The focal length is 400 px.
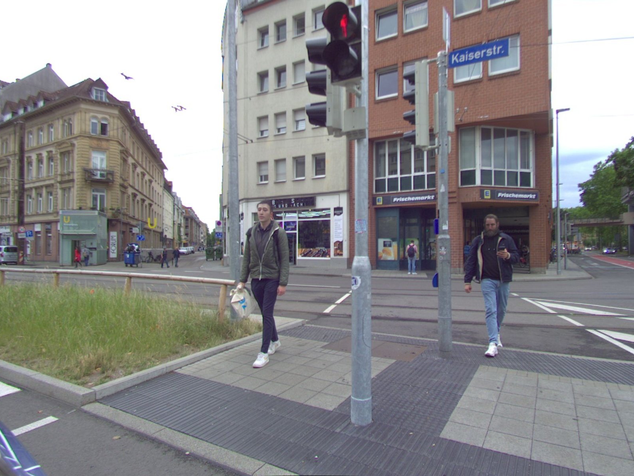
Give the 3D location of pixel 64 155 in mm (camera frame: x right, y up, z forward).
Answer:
(-25354, 8022, 39456)

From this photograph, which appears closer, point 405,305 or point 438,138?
point 438,138

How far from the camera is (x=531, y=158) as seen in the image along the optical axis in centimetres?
2068

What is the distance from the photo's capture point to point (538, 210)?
69.4 feet

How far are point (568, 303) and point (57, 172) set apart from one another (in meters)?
45.1

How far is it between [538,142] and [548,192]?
2643 mm

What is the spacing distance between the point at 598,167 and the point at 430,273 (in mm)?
78318

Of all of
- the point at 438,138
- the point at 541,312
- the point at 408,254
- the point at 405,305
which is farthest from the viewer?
the point at 408,254

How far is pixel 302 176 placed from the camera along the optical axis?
26216 millimetres

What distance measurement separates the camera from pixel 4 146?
46670 mm

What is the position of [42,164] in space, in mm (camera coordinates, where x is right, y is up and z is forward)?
(-29000, 7524, 41609)

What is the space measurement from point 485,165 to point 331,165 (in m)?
8.37

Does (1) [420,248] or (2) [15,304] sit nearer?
(2) [15,304]

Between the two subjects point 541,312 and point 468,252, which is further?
point 541,312

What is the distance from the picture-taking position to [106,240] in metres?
38.8

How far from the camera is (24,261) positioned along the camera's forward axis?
41.0 m

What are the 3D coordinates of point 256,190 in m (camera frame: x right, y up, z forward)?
(-4.03, 3.10, 26.25)

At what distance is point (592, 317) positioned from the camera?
7868 mm

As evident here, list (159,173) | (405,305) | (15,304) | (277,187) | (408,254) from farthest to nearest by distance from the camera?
(159,173)
(277,187)
(408,254)
(405,305)
(15,304)

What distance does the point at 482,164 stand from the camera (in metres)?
19.9

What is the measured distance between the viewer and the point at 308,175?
79.3 feet

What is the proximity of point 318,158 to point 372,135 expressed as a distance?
938 inches

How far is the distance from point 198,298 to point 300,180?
14.4 meters
